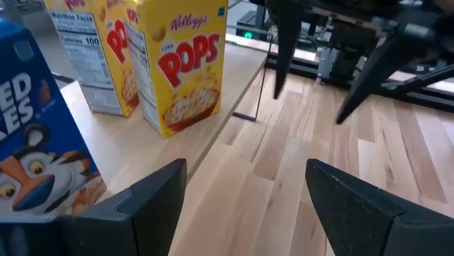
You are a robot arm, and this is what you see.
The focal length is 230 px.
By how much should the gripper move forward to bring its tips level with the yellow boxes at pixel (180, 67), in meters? Approximately 0.097m
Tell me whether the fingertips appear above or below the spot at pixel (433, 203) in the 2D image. Above
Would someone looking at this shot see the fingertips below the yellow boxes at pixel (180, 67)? Yes
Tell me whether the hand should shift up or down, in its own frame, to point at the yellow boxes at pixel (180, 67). Up
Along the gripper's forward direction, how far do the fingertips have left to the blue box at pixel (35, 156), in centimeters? Approximately 0.6cm
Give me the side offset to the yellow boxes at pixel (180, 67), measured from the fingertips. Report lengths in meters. 0.050m left
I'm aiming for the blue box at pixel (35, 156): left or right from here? Left
